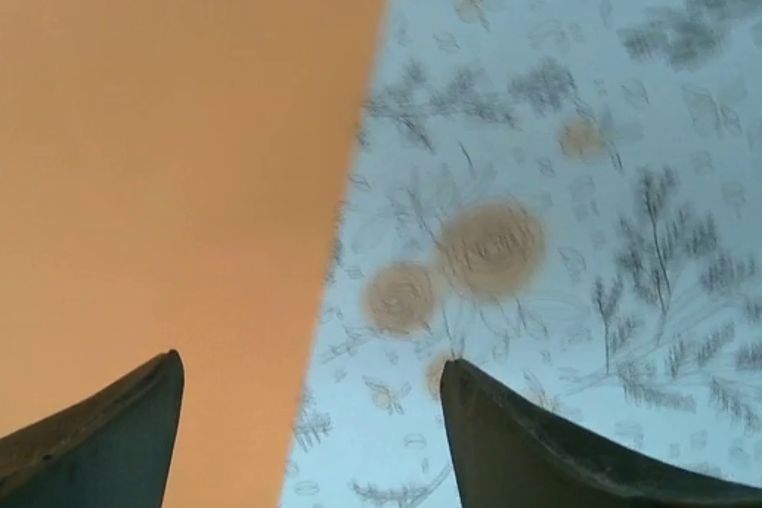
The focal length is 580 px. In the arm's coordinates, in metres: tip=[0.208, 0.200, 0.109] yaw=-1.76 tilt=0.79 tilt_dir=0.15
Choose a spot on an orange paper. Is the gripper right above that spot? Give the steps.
Orange paper: at (96, 158)
Spot straight below the gripper: (388, 311)
Gap right in the image: about -0.140 m
Gap up in the image: about 0.065 m
Image right, in the arm's axes = (cos(yaw), sin(yaw)) = (cos(-1.76), sin(-1.76)) = (-0.188, -0.982)
Image up, in the arm's axes = (-sin(yaw), cos(yaw)) = (0.982, -0.188)
Move = gap right * image right + gap up * image up = -0.140 * (-0.188, -0.982) + 0.065 * (0.982, -0.188) = (0.090, 0.125) m
Goal = tip + move = (0.208, 0.200) + (0.090, 0.125) = (0.298, 0.325) m
Length of the move = sqrt(0.090^2 + 0.125^2) = 0.154 m
Lined up (within 0.02 m)? 0.154 >= 0.02, so no
